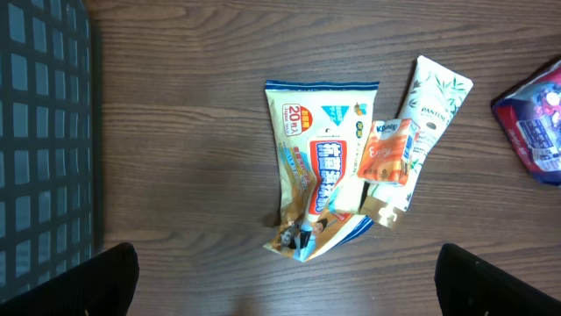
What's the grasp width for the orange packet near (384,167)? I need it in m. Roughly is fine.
approximately 0.05 m
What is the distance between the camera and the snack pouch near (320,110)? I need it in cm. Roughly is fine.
approximately 33 cm
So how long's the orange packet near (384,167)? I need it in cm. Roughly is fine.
approximately 8 cm
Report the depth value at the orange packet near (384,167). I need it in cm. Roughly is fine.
approximately 33 cm
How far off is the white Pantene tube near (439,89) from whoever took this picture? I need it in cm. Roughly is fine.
approximately 34 cm
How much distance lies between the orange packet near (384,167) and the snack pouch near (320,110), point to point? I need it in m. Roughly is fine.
approximately 0.10 m
